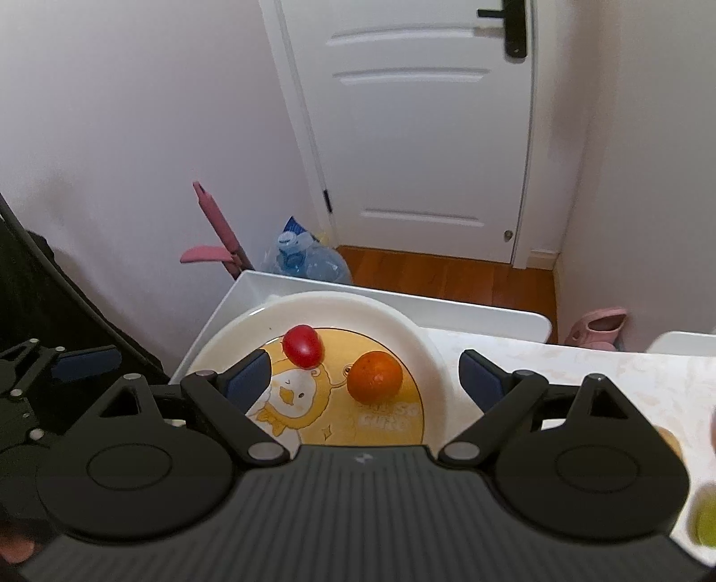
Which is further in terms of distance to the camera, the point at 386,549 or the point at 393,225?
the point at 393,225

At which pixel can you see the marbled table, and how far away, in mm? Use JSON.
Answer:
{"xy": [634, 384], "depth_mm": 194}

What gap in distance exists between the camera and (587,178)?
82.5 centimetres

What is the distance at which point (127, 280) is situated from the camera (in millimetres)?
604

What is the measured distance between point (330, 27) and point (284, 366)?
3.296 feet

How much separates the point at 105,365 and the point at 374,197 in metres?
1.171

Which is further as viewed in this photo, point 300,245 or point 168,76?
point 300,245

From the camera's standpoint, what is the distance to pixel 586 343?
1.829 feet

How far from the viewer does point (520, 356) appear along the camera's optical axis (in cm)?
23.6

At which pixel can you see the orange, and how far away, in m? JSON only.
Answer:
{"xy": [375, 375], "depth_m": 0.212}

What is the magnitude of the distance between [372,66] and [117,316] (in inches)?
38.24

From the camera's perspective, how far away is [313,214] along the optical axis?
1.378 meters

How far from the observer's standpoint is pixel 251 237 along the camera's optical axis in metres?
1.026

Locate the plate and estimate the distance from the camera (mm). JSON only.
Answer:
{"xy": [421, 354], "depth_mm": 227}

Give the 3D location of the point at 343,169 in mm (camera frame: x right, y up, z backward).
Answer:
(-71, 406, -1208)

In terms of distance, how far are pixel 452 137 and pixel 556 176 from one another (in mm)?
376

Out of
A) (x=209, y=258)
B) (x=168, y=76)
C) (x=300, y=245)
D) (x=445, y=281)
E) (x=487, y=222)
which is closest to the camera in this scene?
(x=209, y=258)

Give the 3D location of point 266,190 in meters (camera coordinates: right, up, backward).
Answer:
(-0.318, 0.289, -1.051)

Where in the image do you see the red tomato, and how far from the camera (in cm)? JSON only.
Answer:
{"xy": [303, 346], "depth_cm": 24.5}

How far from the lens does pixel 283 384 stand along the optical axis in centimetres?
24.9

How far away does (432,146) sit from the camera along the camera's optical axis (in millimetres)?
1029
